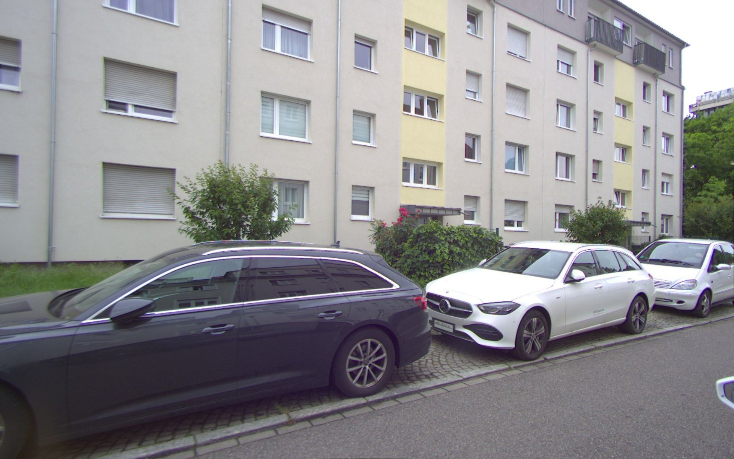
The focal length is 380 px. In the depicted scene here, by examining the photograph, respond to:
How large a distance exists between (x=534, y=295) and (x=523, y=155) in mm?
16041

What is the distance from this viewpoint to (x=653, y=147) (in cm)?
2589

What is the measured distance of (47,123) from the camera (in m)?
9.55

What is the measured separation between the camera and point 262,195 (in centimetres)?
922

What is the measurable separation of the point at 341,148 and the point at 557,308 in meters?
10.1

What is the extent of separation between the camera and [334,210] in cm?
1370

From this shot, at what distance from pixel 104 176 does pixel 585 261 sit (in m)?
11.8

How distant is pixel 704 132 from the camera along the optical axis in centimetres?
4443

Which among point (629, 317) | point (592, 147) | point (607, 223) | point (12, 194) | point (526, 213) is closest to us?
point (629, 317)

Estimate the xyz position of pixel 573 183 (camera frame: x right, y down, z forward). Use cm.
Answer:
(1150, -265, 2122)

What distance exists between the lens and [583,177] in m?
21.6

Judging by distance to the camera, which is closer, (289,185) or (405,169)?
(289,185)

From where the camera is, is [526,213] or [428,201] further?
[526,213]

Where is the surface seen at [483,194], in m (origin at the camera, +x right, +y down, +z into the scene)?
(5.28, -1.68, 17.54)

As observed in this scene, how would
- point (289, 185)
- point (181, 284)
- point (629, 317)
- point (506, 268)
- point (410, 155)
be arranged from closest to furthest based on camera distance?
point (181, 284) → point (506, 268) → point (629, 317) → point (289, 185) → point (410, 155)

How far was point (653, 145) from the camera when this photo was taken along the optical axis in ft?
85.0

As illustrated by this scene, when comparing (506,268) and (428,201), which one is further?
(428,201)

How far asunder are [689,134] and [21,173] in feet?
173

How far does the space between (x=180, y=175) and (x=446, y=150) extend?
10930mm

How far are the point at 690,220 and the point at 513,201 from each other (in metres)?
14.5

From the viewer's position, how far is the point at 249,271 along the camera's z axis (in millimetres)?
3357

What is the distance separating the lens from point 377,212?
14.6m

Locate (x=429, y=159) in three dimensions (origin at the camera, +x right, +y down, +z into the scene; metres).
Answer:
(2.56, -2.99, 16.07)
